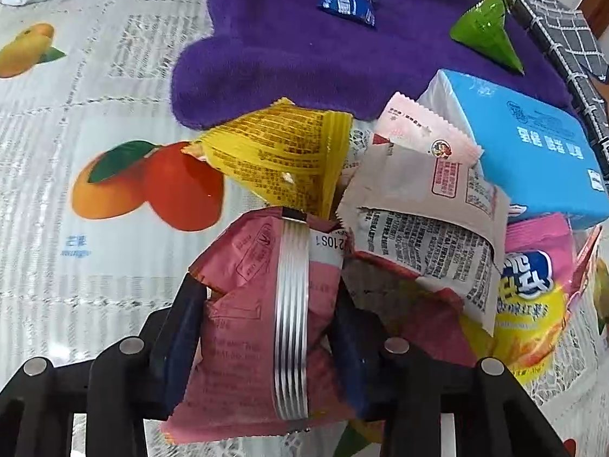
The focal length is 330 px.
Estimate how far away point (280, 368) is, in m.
0.083
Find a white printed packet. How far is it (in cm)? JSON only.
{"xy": [431, 228], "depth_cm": 10.6}
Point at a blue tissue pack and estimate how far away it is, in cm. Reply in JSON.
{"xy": [534, 146], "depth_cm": 13.7}
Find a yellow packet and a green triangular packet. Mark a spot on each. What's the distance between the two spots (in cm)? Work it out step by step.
Yellow packet: pixel (284, 158), depth ≈ 12.9 cm
Green triangular packet: pixel (485, 30), depth ≈ 24.2 cm
Gap in the image plane ≈ 25.9 cm
Depth gap = 24.2 - 12.9 = 11.3 cm
Straight-line distance = √(gap in the image plane² + depth gap²) = √(25.9² + 11.3²) = 28.3 cm
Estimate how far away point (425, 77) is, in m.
0.228
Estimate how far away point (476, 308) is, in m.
0.089
